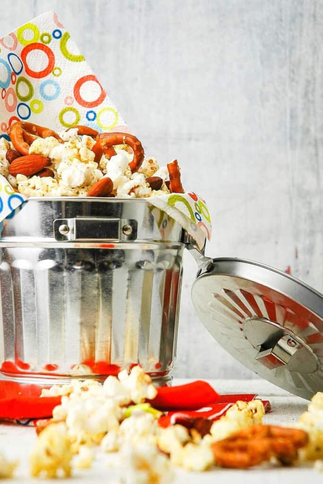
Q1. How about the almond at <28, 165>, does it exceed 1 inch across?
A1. No.

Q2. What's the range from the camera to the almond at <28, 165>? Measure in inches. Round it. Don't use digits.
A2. Twenty-two inches.

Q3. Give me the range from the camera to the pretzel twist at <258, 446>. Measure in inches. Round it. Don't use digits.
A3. Sixteen inches.

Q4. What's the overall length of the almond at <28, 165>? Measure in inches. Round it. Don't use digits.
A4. One inch.

